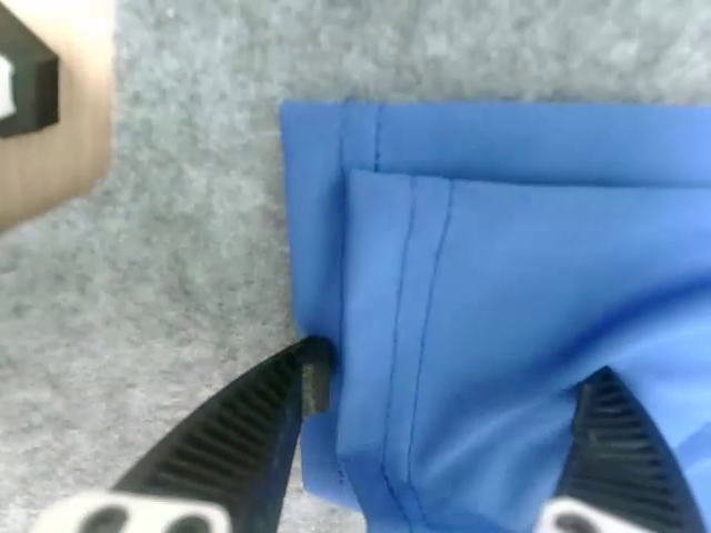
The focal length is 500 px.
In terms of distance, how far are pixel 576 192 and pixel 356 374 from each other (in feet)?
0.205

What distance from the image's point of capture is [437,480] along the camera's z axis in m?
0.131

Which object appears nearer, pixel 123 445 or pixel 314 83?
pixel 314 83

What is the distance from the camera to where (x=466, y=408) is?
0.390 ft

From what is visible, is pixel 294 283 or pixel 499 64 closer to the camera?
pixel 499 64

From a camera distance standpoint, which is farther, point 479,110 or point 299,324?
point 299,324

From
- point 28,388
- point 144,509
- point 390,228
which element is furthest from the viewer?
point 28,388

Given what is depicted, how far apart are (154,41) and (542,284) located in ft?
0.280

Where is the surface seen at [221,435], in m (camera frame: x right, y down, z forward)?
(-0.026, 0.031, 0.092)

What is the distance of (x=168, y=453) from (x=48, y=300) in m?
0.055

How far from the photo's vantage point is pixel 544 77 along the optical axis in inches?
3.25

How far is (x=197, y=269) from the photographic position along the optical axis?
109 millimetres

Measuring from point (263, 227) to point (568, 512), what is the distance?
73 mm

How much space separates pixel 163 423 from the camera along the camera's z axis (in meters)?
0.136

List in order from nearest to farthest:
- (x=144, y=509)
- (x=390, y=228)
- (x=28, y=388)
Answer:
1. (x=144, y=509)
2. (x=390, y=228)
3. (x=28, y=388)

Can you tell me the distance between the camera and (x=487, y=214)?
0.095 metres

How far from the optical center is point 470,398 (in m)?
0.118

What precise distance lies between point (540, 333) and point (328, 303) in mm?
47

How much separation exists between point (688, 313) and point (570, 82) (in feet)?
0.171

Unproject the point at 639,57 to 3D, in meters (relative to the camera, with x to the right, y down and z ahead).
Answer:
(0.043, -0.033, 0.080)

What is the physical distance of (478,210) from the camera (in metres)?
0.095

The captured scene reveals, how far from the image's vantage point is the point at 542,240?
0.318ft

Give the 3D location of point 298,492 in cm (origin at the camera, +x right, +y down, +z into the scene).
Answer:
(-2.0, 6.7, 14.9)
